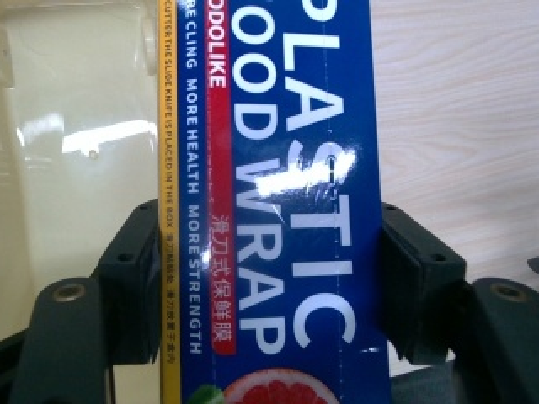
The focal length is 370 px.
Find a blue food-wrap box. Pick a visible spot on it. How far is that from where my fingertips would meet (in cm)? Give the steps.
Where the fingertips would meet: pixel (260, 223), depth ≈ 11.2 cm
Blue food-wrap box: pixel (270, 197), depth ≈ 8.7 cm
Forward = object depth - fingertip depth = 8.7 - 11.2 = -2.5 cm
Right of the fingertips ≈ 0.0 cm
Down from the fingertips ≈ -0.7 cm
Total distance = √(forward² + right² + down²) = √((-2.5)² + 0.0² + (-0.7)²) = 2.6 cm
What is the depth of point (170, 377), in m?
0.080
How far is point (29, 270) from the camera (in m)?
0.332
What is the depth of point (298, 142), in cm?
8.9
